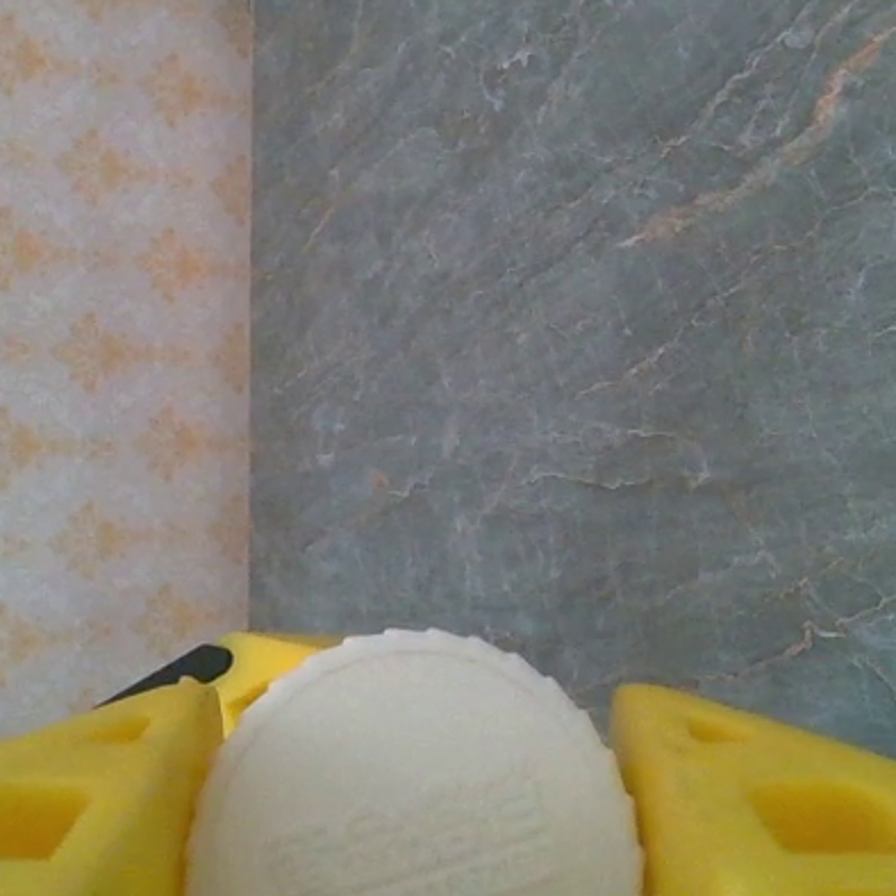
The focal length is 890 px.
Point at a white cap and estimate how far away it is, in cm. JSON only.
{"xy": [415, 792], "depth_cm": 8.1}
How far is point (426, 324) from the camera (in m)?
0.49
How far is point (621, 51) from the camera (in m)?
0.38
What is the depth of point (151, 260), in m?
0.70
